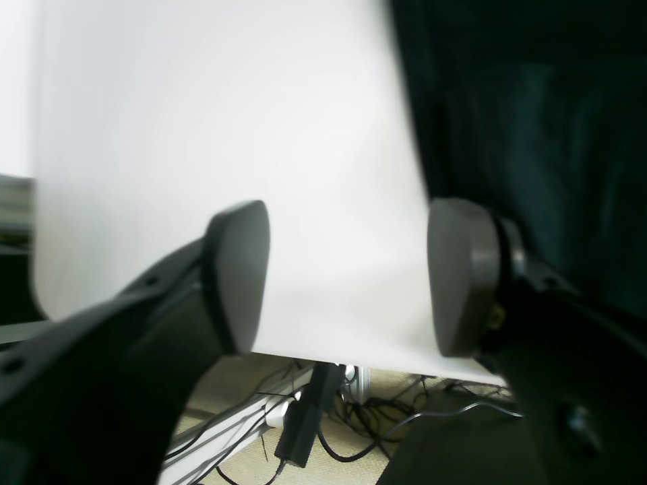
Point (42,232) appears at a camera distance of 430 mm.
Point (278,202) appears at a camera distance of 267 mm.
Point (453,111) appears at a camera distance of 205 mm.
Point (534,245) appears at a camera distance of 180 mm.
